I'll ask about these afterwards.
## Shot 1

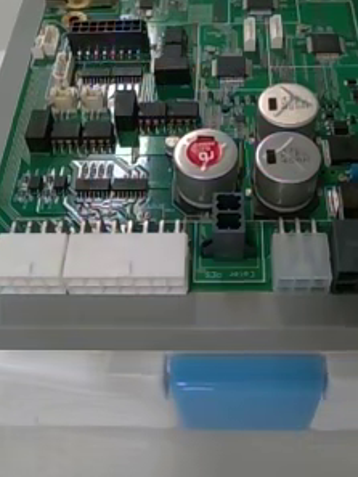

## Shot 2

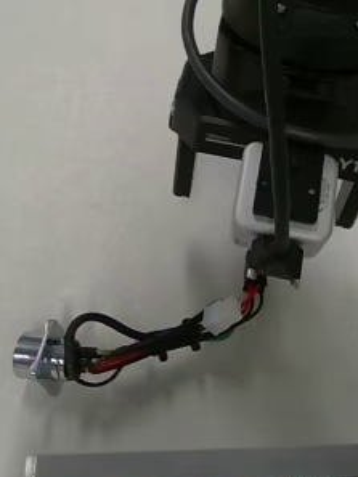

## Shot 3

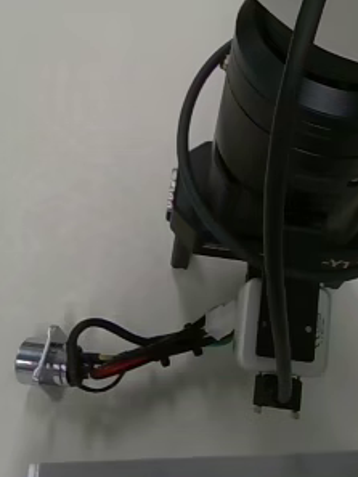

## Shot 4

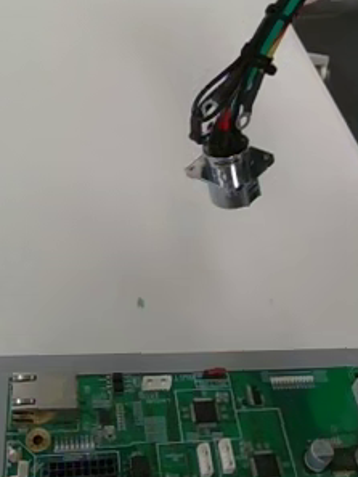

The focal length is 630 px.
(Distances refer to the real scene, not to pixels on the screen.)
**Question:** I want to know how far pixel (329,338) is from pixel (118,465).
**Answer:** Roughly 12.0 in

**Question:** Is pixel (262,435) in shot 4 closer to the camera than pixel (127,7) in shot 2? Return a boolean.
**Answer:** True

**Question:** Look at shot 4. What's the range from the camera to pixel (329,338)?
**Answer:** Roughly 20.6 in

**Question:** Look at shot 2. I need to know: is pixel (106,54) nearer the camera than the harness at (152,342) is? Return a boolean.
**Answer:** False

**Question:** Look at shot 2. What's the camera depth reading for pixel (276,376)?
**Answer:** Roughly 15.4 in

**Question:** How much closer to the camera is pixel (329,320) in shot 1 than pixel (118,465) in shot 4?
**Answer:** 3.8 in

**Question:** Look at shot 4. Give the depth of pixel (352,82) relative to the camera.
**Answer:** Roughly 98.7 in

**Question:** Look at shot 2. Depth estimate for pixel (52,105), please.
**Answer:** Roughly 18.1 in

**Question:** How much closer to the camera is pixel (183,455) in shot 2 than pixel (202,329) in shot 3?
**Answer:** 6.4 in

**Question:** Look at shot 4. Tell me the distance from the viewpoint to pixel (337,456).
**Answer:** Roughly 10.8 in

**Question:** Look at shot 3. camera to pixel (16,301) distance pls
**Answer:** Roughly 15.8 in

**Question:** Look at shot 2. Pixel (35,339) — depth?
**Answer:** Roughly 14.8 in

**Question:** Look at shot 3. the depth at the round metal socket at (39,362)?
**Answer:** Roughly 14.0 in

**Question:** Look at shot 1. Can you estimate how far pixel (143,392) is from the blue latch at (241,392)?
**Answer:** Roughly 1.3 in

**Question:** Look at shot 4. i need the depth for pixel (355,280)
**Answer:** Roughly 22.6 in

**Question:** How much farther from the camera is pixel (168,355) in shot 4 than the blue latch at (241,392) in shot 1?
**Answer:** 3.5 in

